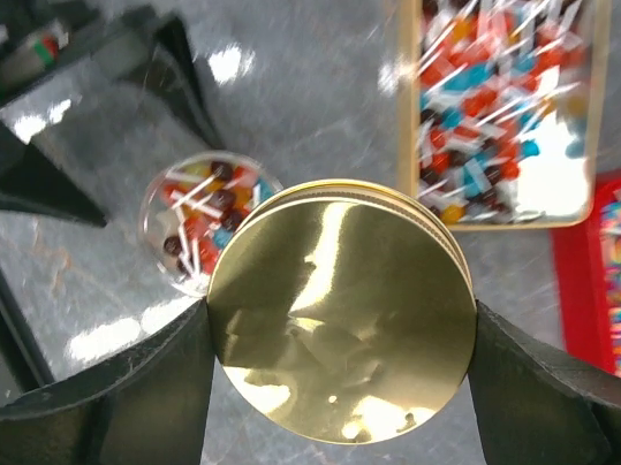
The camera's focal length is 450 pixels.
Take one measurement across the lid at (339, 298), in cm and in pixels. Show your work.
Physical span ≈ 8.4 cm
Edge pixels: (320, 180), (364, 443)
Span in the image = √((364 − 320)² + (443 − 180)²) = 267 px
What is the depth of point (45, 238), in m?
0.29
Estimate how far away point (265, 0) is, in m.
0.29
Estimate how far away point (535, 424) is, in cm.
9.5
